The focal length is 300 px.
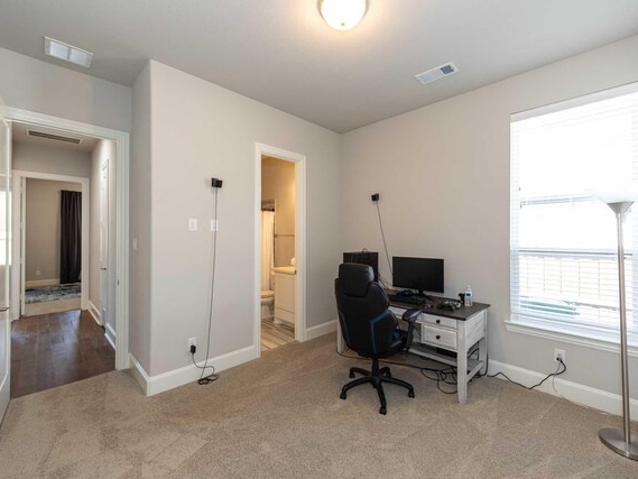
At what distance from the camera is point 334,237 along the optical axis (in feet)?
13.6

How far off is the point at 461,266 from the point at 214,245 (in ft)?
8.07

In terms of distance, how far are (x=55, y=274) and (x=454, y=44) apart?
9.99m

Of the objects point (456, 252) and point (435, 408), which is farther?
point (456, 252)

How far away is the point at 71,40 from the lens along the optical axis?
2.29 metres

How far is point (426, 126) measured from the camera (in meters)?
3.25

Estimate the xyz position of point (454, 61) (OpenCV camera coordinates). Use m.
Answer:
(1.13, -1.48, 2.44)

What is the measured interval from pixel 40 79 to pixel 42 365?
8.98 feet

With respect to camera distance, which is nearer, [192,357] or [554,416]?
[554,416]

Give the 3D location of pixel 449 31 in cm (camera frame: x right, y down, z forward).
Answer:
(93, -148, 210)

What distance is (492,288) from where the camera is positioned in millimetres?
2770

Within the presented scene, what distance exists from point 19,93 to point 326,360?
3544mm

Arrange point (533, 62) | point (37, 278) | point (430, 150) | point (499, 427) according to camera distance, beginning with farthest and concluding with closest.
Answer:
point (37, 278), point (430, 150), point (533, 62), point (499, 427)

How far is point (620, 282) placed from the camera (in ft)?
6.00

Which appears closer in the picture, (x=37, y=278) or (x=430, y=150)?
(x=430, y=150)

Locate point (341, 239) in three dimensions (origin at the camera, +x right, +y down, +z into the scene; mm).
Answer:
(326, -2, 4230)

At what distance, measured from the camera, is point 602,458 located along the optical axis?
1719 mm

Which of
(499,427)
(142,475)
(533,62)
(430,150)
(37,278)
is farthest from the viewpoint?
(37,278)

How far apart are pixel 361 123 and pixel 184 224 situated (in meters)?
2.50

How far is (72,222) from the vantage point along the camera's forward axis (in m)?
7.94

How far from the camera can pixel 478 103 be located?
2.86 meters

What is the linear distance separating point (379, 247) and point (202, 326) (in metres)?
2.19

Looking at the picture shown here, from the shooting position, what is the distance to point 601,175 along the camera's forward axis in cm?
223
